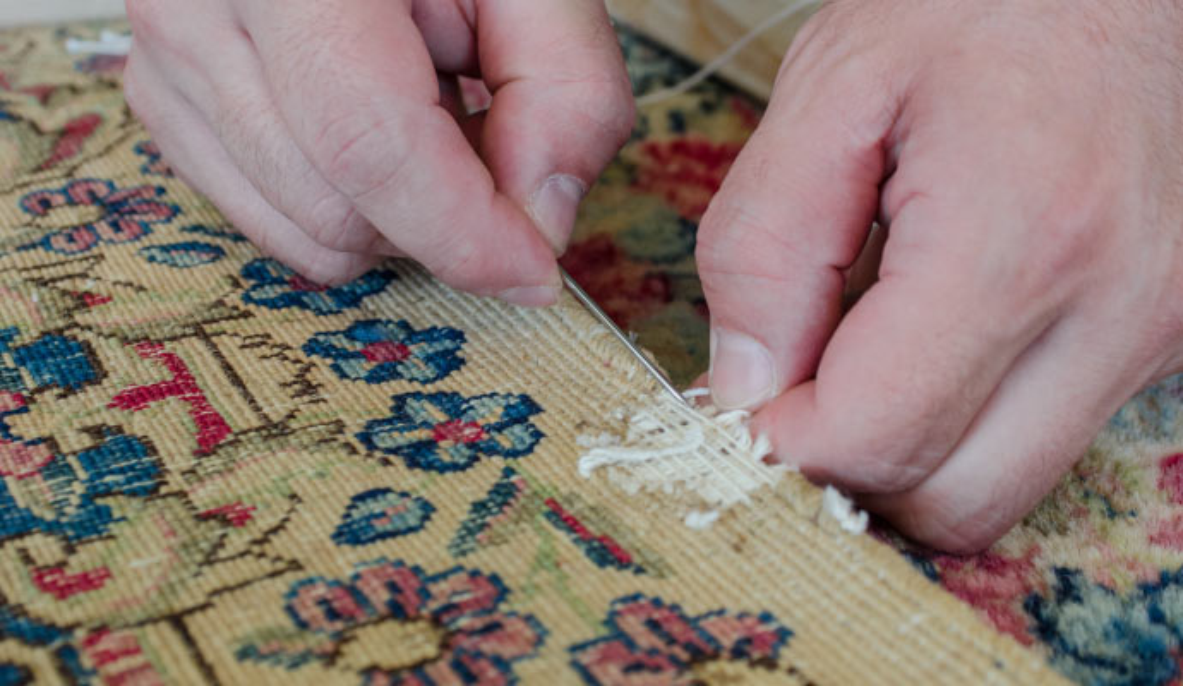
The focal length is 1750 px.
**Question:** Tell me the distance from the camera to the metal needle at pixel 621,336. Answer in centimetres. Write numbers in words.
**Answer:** Twenty-six centimetres

